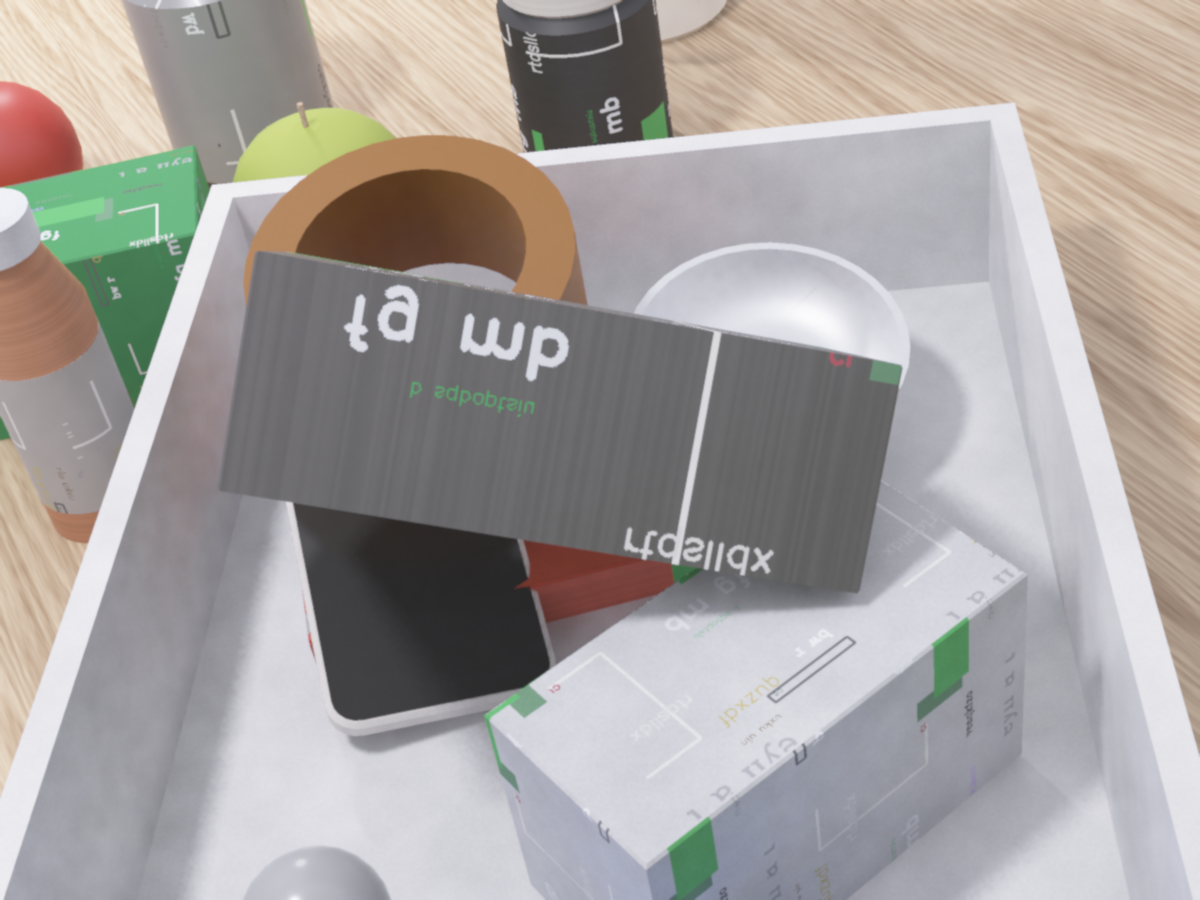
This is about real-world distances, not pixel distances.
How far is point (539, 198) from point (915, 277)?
17.7cm

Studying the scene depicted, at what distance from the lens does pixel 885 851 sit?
48.5 centimetres

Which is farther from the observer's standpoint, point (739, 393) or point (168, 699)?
point (168, 699)

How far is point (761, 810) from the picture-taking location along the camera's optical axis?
43.1cm

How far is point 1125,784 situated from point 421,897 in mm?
197

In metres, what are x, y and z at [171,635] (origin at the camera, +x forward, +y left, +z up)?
(0.562, 0.136, -0.059)

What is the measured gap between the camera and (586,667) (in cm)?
45.8

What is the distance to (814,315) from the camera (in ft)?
2.05

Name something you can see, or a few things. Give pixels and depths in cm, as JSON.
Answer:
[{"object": "box", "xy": [556, 422], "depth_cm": 44.4}]

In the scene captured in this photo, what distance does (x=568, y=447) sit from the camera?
0.45 m

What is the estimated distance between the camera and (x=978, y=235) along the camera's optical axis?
66.5 centimetres

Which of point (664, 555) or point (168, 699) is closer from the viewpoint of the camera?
point (664, 555)

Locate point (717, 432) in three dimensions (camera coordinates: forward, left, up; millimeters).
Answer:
(449, -30, 4)

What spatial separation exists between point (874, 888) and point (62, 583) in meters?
0.31

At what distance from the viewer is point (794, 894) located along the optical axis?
0.46 metres

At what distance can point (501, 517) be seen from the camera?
446 mm

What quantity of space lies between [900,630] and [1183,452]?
0.20m

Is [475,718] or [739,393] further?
[475,718]
